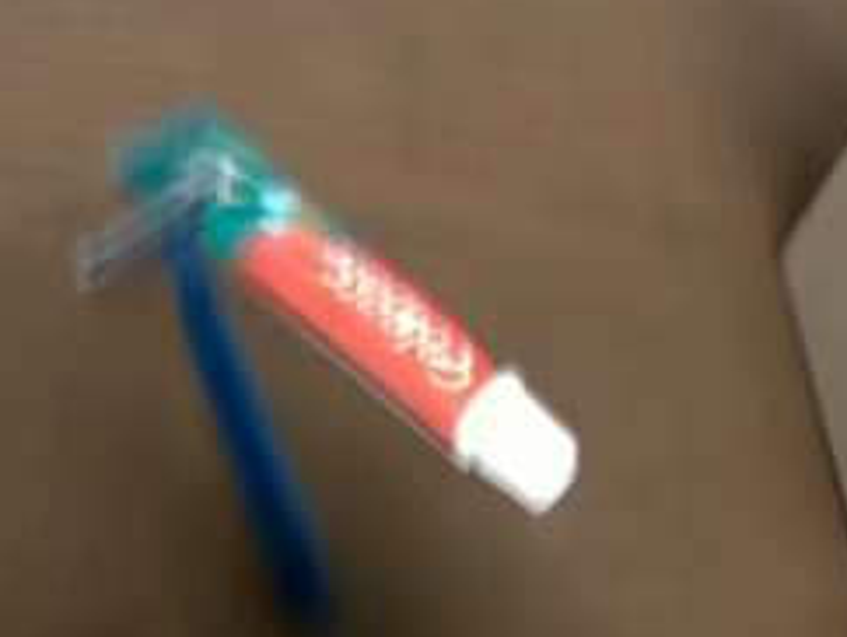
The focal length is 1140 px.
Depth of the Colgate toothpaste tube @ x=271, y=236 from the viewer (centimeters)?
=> Its depth is about 28.3 cm.
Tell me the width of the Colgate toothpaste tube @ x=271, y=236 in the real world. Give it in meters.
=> Close to 0.025 m.
